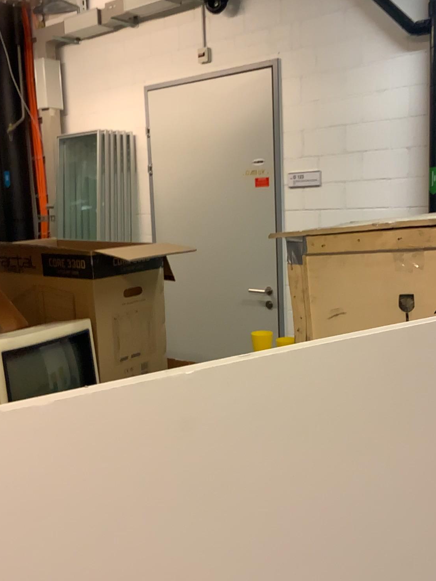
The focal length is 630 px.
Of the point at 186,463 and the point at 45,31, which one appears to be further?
the point at 45,31

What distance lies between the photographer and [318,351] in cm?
82

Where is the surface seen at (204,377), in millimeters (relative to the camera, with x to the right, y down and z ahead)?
(-16, 103, 746)

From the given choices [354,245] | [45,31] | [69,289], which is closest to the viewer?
[354,245]

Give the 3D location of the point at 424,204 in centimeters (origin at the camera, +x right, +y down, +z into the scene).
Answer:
(102, -43, 308)

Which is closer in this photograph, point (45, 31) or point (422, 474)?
point (422, 474)

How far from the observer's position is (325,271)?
1657mm

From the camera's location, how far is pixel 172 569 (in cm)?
73

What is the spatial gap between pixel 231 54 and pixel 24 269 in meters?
2.26

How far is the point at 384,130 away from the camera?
3.19 m

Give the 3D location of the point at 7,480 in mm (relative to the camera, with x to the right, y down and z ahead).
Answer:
(-208, 188, 635)

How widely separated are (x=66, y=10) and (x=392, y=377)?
14.4ft

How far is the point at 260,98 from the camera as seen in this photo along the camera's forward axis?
3.65m

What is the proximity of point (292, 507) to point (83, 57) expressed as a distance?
4467 millimetres

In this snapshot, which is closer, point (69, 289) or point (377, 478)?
point (377, 478)

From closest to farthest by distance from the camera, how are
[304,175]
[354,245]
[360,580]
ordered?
[360,580], [354,245], [304,175]

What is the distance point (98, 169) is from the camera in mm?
4440

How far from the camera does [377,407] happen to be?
2.88 ft

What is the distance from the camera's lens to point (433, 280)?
150cm

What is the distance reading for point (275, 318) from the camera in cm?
360

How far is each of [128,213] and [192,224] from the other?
1.78ft

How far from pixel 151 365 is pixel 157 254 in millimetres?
386

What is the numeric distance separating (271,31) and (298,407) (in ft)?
10.4
